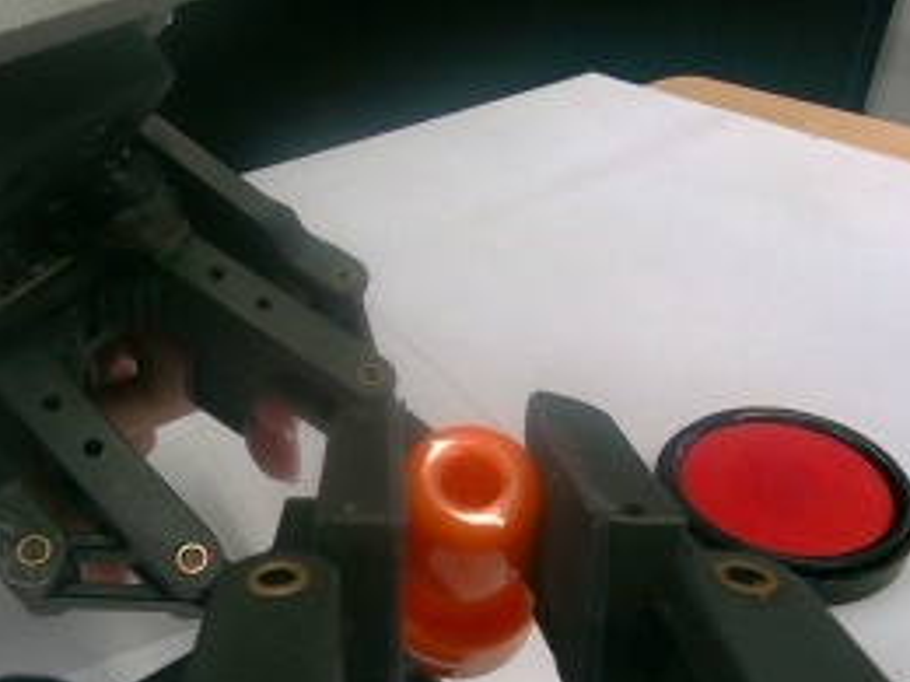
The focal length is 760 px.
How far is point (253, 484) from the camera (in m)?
0.26
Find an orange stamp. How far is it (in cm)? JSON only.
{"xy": [467, 522], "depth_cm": 9.1}
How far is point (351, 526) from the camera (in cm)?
7.5
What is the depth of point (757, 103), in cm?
53.3
